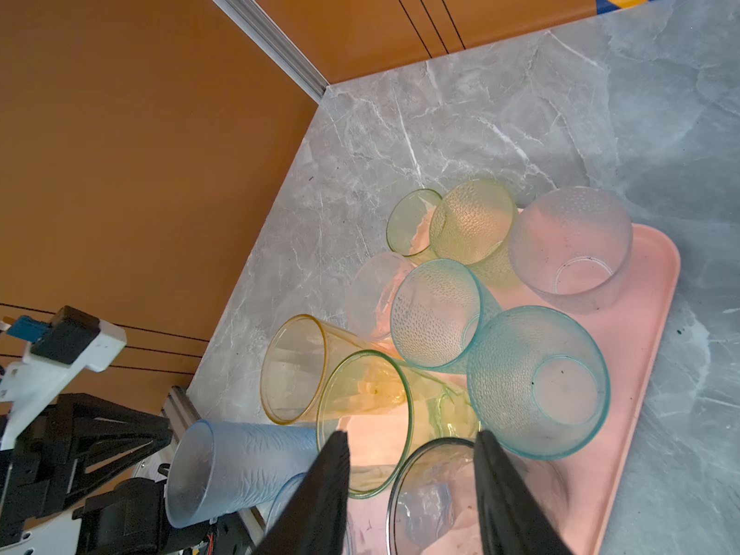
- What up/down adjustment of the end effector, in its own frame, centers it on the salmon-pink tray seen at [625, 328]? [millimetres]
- Down: 67 millimetres.
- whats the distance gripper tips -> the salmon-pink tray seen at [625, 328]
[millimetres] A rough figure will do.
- 237 millimetres.
